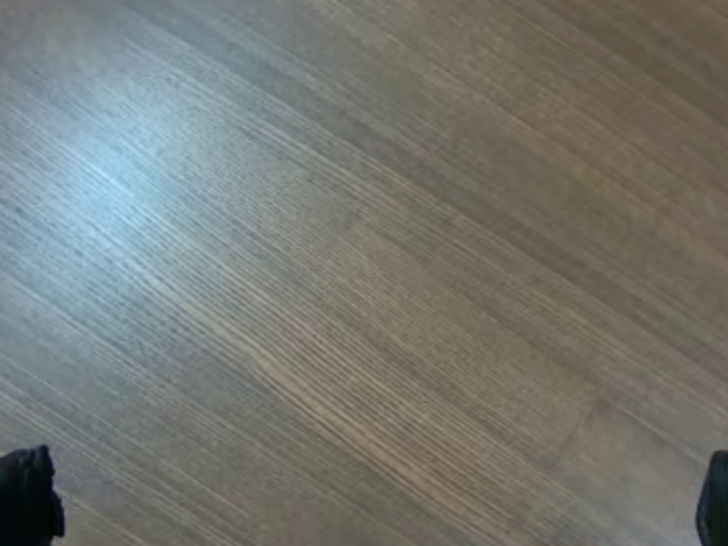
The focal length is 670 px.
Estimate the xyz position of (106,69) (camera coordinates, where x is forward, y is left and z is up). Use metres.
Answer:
(0.371, 0.142, 0.113)

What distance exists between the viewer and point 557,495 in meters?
0.356

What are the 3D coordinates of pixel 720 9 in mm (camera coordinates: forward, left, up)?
(422, -233, 172)

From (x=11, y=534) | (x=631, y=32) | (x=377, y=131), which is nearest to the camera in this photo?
(x=11, y=534)

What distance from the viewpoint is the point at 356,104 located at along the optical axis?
1.259 feet

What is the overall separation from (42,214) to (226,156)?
99 mm

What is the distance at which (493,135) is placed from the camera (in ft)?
1.278

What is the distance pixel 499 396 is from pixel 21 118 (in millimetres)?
296

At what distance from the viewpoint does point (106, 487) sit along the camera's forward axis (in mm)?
333

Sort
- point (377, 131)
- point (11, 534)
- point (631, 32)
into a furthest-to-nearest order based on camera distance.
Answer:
point (631, 32)
point (377, 131)
point (11, 534)

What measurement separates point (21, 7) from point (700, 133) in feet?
1.328

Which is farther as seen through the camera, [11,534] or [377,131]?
[377,131]

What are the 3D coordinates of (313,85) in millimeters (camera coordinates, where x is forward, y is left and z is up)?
(383, 29, 107)

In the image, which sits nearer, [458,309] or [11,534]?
[11,534]

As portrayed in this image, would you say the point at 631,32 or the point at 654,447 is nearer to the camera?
the point at 654,447

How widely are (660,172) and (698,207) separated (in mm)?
31

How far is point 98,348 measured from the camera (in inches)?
13.56

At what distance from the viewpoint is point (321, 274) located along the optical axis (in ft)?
1.193

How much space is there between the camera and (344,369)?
356 millimetres

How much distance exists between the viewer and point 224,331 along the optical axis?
0.353 m

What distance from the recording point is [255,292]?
1.174 ft

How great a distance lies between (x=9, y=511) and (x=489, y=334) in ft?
0.994

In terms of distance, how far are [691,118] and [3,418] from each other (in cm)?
42.0
